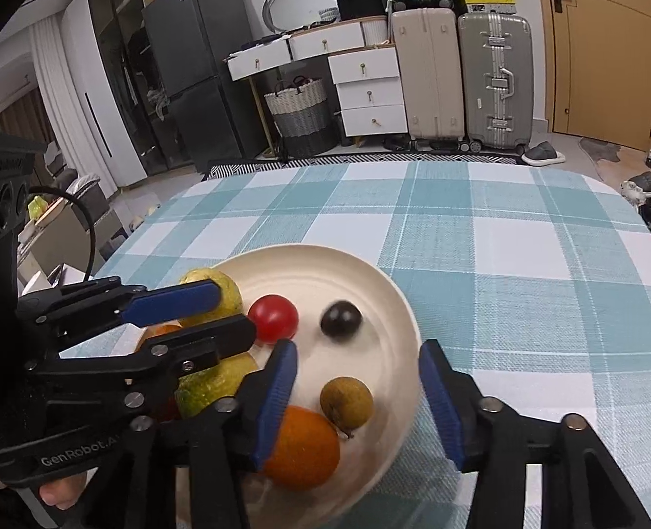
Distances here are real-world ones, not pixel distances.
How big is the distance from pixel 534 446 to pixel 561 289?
165 millimetres

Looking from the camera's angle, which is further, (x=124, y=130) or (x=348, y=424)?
(x=124, y=130)

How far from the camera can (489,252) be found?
21.5cm

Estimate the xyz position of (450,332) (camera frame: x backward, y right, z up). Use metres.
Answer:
(-0.174, 0.078, -0.043)

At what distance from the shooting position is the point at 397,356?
0.538ft

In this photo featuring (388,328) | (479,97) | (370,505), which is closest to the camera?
(370,505)

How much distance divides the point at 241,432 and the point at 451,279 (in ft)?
0.59

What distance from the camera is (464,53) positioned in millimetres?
1064

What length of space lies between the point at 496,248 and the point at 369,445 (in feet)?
0.59

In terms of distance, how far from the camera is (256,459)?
0.209 ft

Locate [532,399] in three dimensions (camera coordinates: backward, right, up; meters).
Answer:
(-0.124, 0.113, -0.075)

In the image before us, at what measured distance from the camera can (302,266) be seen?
0.794 feet

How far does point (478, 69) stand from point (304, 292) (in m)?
1.50

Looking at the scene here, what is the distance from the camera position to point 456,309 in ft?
0.61

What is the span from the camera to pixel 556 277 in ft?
0.58

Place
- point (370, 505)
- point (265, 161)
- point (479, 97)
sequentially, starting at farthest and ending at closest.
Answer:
point (265, 161), point (479, 97), point (370, 505)

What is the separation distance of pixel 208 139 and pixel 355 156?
1084 millimetres

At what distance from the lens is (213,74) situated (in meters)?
1.54

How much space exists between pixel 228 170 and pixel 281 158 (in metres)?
0.39

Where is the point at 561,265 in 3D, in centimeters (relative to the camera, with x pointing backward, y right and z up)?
(-18.2, 18.4, 0.1)

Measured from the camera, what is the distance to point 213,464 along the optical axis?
5.4 centimetres

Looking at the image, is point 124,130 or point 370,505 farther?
point 124,130

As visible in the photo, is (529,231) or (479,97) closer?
(529,231)
